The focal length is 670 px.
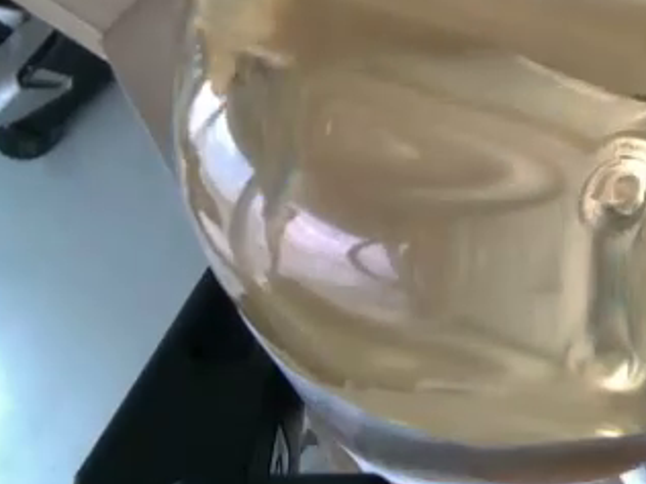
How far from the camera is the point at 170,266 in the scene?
1.512 m

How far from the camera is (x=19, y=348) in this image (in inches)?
65.27

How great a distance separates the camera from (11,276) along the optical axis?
69.33 inches

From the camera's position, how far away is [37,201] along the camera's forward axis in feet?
5.937

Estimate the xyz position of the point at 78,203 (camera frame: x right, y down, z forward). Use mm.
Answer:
(-582, -100, 1729)

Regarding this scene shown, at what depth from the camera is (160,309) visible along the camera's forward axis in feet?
4.870

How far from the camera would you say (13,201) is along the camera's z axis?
6.109 ft

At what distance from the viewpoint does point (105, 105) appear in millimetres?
1826

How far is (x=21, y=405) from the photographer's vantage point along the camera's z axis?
1595mm

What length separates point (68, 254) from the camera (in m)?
1.684
